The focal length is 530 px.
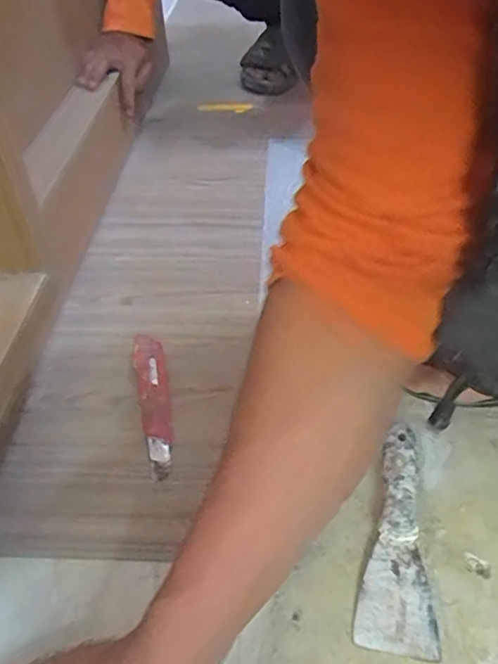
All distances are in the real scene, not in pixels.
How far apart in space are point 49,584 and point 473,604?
13.02 inches

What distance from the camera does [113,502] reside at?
46.9 centimetres

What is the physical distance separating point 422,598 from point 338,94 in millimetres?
364

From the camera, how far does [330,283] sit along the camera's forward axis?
0.26 metres

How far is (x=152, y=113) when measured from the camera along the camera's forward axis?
1.03 meters

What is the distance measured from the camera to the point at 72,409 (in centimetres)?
54.8

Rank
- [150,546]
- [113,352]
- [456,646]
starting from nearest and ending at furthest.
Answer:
[456,646] < [150,546] < [113,352]

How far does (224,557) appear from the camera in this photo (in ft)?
0.83

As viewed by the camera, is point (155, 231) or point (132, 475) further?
point (155, 231)

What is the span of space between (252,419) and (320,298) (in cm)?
7.0

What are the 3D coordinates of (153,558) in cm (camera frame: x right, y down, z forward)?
(-7.8, 18.5, 43.1)

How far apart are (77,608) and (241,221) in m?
0.53

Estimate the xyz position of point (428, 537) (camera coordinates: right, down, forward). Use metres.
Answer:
(0.150, 0.171, 0.443)

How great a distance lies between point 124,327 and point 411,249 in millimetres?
439

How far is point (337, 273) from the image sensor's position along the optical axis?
0.847ft

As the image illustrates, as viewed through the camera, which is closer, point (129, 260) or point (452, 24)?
point (452, 24)

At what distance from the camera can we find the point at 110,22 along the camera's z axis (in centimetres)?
81.3

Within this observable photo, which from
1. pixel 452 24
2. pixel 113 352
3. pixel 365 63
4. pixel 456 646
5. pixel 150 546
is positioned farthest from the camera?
pixel 113 352

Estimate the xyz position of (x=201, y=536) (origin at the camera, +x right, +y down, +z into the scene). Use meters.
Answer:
(-0.024, 0.102, 0.263)

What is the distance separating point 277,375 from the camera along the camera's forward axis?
0.27m

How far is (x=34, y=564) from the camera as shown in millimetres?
433

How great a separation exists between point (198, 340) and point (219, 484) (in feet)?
1.11
